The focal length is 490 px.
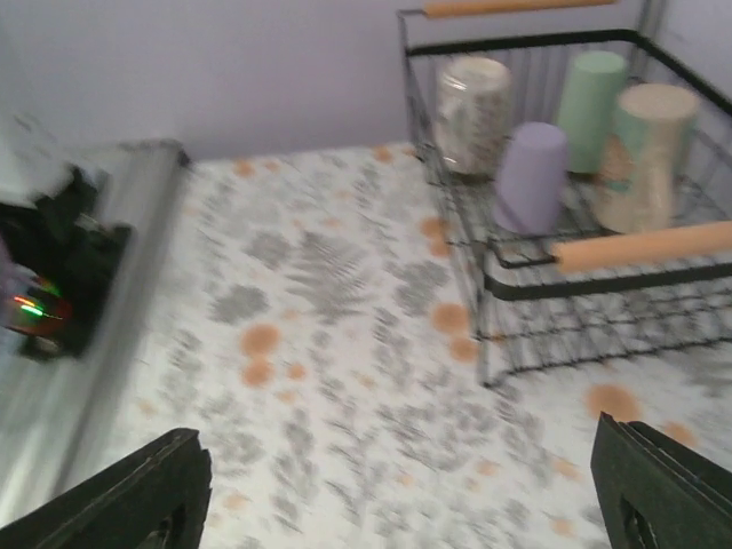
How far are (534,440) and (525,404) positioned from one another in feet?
0.11

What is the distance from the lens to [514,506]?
0.37 metres

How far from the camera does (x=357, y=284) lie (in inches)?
21.67

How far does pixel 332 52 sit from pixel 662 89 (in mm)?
438

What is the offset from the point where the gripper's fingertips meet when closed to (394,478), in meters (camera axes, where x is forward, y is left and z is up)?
(0.298, -0.014, -0.130)

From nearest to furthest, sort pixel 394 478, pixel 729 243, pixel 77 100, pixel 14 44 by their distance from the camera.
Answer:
pixel 729 243 → pixel 394 478 → pixel 14 44 → pixel 77 100

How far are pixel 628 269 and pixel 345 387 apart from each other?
0.28 metres

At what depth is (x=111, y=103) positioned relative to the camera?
752 mm

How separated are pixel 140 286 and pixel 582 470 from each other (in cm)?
49.3

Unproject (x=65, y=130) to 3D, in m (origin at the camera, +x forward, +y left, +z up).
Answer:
(0.777, 0.454, 0.218)

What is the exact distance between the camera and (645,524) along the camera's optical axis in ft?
0.26

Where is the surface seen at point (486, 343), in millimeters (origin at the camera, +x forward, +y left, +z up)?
(471, -118, -67)

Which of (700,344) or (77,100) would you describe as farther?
(77,100)

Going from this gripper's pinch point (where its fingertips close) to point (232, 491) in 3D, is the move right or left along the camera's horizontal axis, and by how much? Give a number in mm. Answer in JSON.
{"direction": "left", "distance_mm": 115}

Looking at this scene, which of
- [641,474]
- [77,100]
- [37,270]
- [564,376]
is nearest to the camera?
[641,474]

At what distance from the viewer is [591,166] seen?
61.2 cm

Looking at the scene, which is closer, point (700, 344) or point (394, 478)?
point (394, 478)

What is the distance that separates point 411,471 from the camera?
39.5 centimetres

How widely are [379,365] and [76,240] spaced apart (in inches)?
13.08

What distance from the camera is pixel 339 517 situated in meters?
0.38

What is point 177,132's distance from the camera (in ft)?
2.58

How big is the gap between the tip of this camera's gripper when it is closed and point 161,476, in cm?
4.4

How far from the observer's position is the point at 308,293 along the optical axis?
0.55m

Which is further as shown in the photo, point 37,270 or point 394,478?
point 37,270

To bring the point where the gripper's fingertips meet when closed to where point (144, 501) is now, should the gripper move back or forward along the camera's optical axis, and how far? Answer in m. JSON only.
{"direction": "back", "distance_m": 0.017}

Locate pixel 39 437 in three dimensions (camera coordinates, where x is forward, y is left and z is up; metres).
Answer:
(0.449, 0.286, -0.144)

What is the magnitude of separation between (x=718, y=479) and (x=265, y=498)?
0.38m
